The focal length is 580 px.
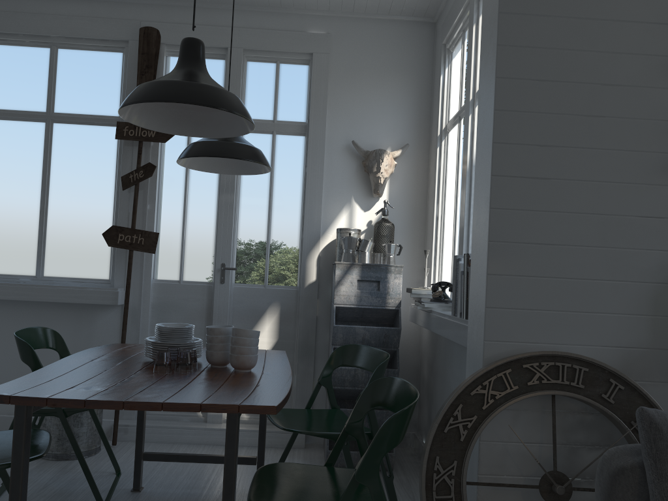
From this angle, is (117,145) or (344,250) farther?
(117,145)

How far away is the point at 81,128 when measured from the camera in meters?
4.92

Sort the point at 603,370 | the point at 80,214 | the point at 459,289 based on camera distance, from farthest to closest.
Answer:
the point at 80,214
the point at 459,289
the point at 603,370

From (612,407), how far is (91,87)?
4.60 m

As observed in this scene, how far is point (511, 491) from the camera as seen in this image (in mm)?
2565

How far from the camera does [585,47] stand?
8.61 feet

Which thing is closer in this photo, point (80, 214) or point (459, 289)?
point (459, 289)

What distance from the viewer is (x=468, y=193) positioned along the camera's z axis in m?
3.66

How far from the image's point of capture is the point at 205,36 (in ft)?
16.1

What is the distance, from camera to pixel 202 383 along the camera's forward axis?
2512mm

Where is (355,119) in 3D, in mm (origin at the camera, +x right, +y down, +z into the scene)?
(187, -1215, 4952)

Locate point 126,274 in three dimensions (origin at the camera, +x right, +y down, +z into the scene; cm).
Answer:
(-173, 12, 483)

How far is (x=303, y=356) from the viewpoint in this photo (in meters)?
4.87

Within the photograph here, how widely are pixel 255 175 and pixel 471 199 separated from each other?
207cm

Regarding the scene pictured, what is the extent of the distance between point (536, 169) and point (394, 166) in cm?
238

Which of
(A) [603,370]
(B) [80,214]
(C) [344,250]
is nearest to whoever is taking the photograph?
(A) [603,370]

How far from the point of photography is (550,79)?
262 centimetres

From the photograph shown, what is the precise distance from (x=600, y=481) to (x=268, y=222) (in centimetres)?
341

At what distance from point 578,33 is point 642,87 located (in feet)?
1.26

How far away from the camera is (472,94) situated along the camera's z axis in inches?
145

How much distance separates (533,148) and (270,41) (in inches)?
120

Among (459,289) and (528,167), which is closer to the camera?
(528,167)

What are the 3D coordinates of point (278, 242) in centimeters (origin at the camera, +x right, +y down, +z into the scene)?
(-48, -16, 496)
